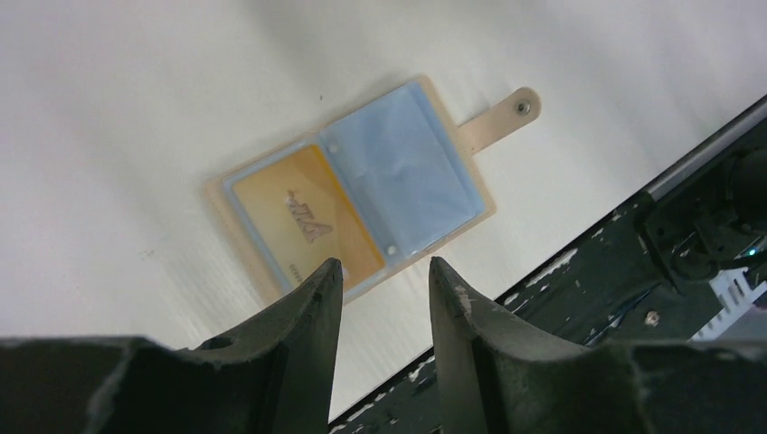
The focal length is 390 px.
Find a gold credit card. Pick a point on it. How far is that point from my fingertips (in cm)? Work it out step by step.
Where the fingertips would meet: pixel (384, 267), depth ≈ 14.9 cm
Gold credit card: pixel (291, 196), depth ≈ 22.4 cm
Ahead = object depth - fingertip depth = 22.4 - 14.9 = 7.5 cm
Right of the fingertips ≈ -5.4 cm
Down from the fingertips ≈ -3.1 cm
Distance = √(ahead² + right² + down²) = √(7.5² + (-5.4)² + (-3.1)²) = 9.7 cm
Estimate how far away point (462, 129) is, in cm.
26.1
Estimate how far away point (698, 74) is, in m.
0.310
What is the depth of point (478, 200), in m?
0.256
